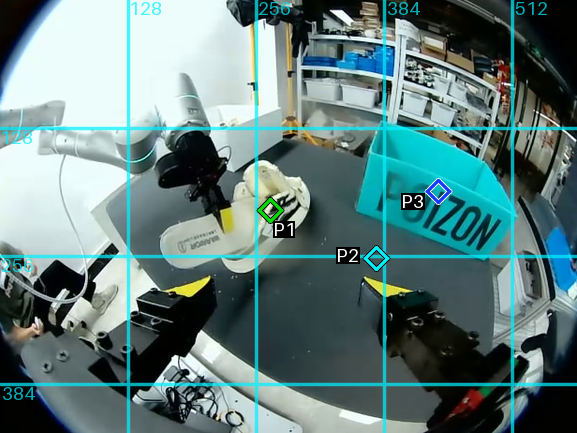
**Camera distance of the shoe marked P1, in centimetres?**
32.5

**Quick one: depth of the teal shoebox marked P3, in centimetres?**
30.4

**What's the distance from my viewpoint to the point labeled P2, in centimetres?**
35.4

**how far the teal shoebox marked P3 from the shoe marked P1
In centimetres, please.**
32.9

